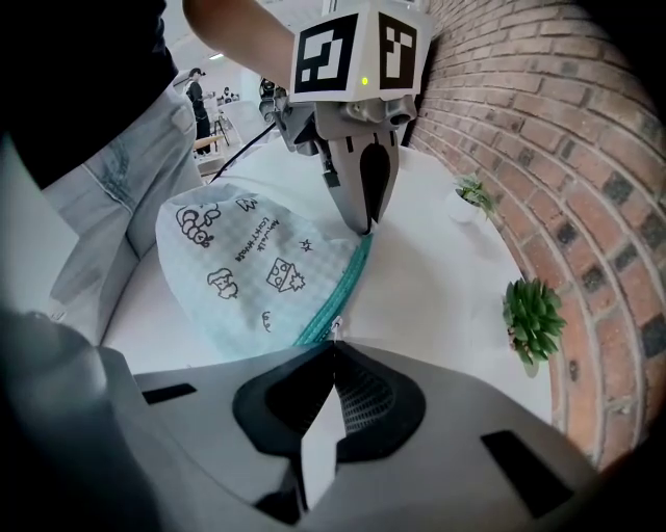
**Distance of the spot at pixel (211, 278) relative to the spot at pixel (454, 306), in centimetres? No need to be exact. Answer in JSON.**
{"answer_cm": 23}

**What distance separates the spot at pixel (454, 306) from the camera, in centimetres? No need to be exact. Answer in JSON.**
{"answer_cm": 14}

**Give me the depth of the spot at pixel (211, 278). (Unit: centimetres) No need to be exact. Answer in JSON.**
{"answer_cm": 10}

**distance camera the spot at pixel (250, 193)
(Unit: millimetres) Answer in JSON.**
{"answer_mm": 153}

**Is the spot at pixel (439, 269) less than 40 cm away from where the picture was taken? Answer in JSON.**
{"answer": true}

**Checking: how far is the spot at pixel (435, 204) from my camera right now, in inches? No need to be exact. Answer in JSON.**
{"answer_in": 10}

